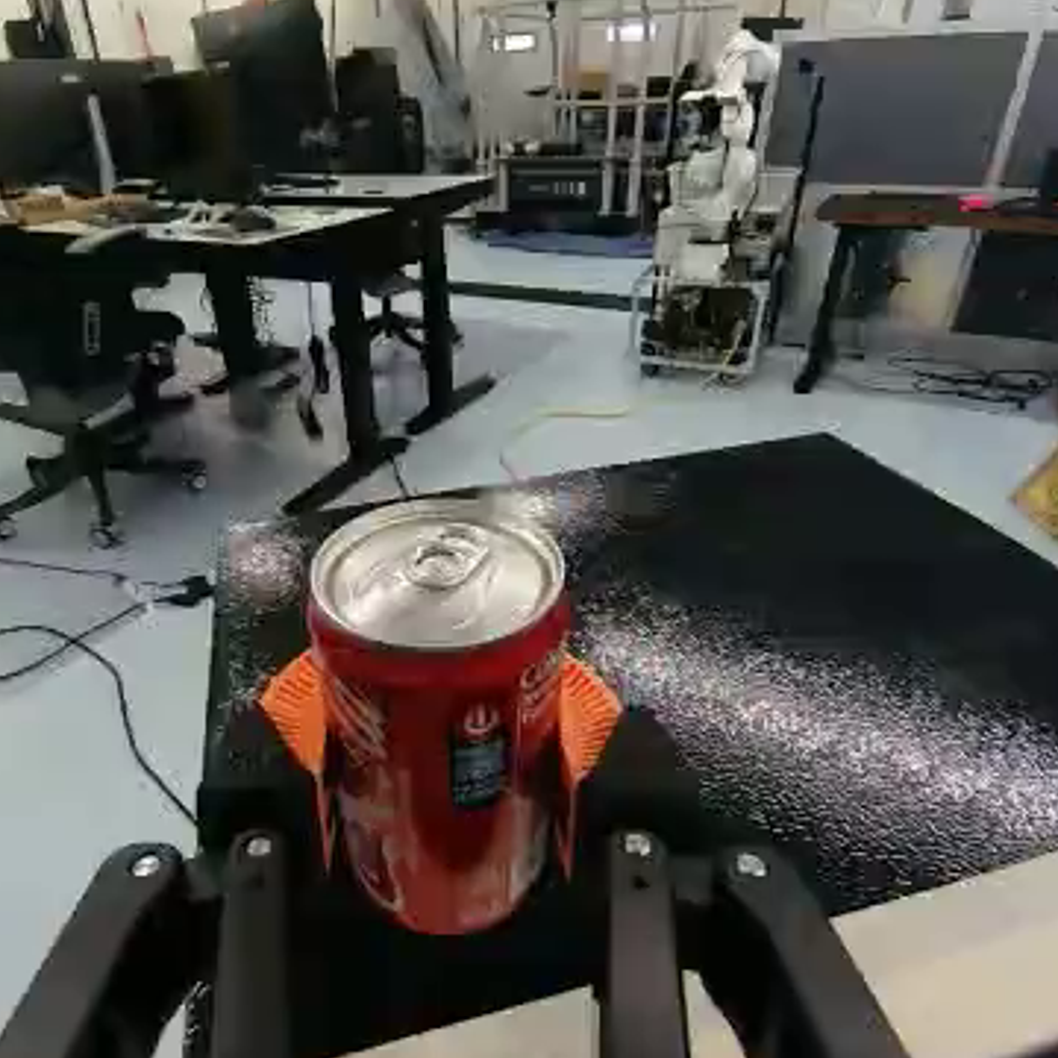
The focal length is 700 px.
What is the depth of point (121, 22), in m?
5.072
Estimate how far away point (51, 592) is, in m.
1.823
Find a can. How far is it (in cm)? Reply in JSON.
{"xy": [442, 783], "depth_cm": 15.2}
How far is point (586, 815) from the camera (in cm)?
13.5
